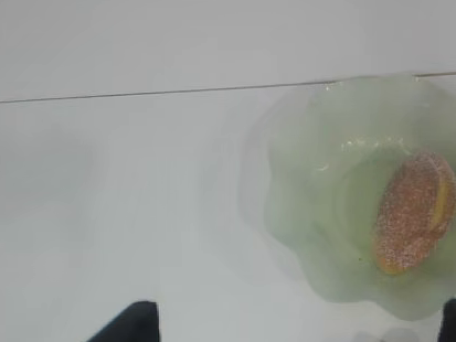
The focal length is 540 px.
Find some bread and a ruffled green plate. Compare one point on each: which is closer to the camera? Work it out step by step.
Bread: pixel (416, 207), depth ≈ 44.5 cm
Ruffled green plate: pixel (336, 153), depth ≈ 51.9 cm
Compare the depths: 44.5 < 51.9
Closer: bread
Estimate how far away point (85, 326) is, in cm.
48.1
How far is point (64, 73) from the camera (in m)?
0.56
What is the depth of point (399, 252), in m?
0.45
